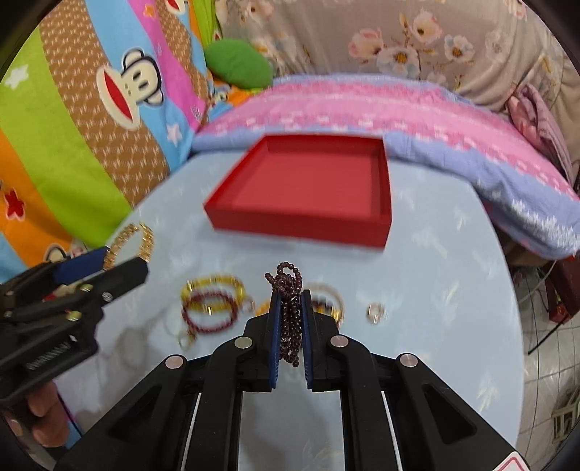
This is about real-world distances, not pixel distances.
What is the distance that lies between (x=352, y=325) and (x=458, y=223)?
0.23m

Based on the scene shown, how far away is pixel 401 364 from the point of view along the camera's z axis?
6.3 centimetres

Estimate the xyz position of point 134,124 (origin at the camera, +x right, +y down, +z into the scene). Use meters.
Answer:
(-0.345, -0.261, 0.351)

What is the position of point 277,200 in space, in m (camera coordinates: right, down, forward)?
(-0.022, -0.068, 0.350)

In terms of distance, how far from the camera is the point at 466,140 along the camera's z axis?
0.39 metres

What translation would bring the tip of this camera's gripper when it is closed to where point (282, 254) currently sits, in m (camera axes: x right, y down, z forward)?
(-0.012, -0.024, 0.152)

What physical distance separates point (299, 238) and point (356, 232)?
7.6cm

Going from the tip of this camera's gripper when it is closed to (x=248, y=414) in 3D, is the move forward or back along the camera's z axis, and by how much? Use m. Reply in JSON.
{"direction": "forward", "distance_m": 0.032}

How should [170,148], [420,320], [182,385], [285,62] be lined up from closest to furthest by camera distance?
[182,385] < [420,320] < [170,148] < [285,62]

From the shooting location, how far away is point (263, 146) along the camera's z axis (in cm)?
43.3

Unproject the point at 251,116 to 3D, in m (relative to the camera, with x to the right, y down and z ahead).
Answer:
(-0.116, -0.373, 0.573)

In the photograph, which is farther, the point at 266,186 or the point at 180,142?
the point at 180,142

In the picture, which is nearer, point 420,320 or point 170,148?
point 420,320

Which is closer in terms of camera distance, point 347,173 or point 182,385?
point 182,385

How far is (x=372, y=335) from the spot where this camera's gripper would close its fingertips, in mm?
118

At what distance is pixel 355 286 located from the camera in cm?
23.8

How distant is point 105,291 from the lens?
0.09 meters

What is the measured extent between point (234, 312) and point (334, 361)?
181mm

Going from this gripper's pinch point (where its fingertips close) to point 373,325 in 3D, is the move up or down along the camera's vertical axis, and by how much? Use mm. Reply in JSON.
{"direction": "down", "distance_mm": 46}

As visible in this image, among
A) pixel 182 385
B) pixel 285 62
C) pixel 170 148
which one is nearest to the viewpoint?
pixel 182 385

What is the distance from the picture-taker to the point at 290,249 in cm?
28.4

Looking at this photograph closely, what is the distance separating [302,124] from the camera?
0.48 m

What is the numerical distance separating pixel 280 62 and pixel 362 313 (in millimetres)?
1226

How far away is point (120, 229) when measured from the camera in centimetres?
36.2

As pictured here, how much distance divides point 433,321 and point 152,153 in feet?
1.92

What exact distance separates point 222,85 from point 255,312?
902 mm

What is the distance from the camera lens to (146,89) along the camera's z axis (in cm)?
35.0
